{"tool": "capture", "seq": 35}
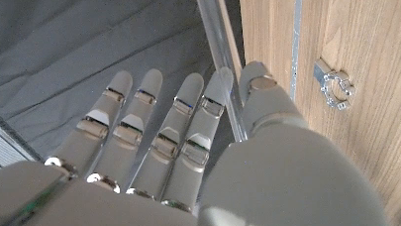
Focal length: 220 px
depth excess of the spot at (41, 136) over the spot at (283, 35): 193 mm.
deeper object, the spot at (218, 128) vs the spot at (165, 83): The spot at (218, 128).
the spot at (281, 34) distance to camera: 526 mm.
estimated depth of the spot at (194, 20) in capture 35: 665 mm.
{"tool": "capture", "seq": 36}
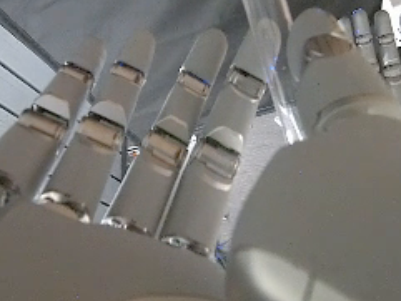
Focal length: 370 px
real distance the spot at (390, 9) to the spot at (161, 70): 535 mm.
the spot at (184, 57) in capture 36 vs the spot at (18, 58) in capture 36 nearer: The spot at (184, 57) in capture 36.
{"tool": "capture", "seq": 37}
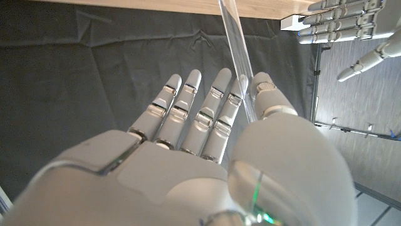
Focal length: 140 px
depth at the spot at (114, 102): 518 mm.
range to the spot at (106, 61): 481 mm.
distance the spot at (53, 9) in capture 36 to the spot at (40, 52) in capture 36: 148 mm.
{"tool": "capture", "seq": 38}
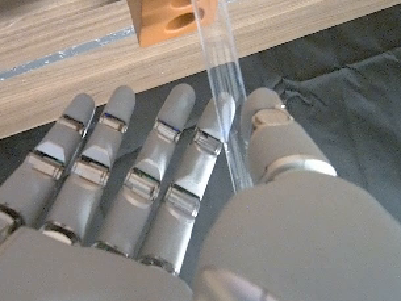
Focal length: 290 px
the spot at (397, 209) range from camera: 638 mm.
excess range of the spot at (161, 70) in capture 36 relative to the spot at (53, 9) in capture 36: 193 mm.
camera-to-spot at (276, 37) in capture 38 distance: 524 mm.
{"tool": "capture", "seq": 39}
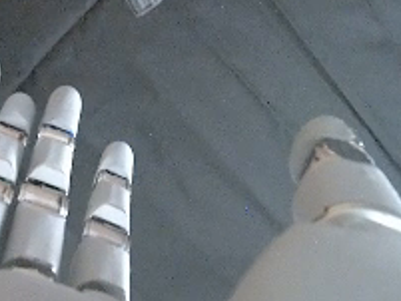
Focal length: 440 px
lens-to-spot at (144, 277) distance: 602 mm.
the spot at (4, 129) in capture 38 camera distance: 413 mm.
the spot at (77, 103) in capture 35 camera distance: 690 mm.
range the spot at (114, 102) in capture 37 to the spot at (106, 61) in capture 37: 132 mm.
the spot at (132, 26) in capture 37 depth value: 484 mm.
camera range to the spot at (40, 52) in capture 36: 897 mm.
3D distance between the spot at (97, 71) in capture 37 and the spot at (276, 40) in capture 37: 815 mm.
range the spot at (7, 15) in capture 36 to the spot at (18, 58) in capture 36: 1000 mm.
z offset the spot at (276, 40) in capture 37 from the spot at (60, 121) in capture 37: 248 mm.
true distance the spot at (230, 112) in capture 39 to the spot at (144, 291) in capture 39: 253 mm.
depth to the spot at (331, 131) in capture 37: 1810 mm.
